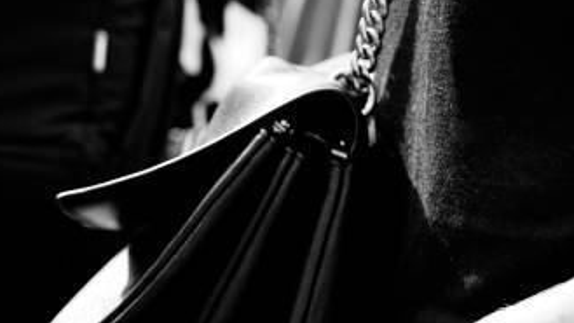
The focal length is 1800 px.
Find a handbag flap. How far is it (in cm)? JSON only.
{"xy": [217, 145], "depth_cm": 75.2}
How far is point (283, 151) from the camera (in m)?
0.76
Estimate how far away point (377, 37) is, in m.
0.76
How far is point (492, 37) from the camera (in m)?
0.70
